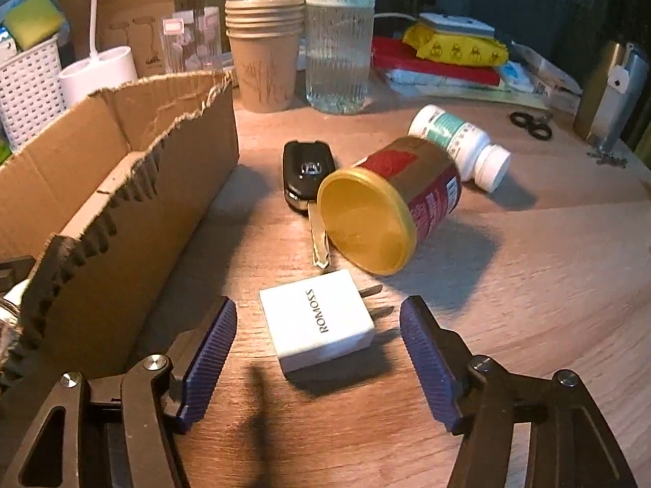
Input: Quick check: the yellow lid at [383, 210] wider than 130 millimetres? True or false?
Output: false
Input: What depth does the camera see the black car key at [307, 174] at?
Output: 197 millimetres
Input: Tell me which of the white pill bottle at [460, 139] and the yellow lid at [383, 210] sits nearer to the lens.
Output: the yellow lid
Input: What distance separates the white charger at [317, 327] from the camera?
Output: 119 millimetres
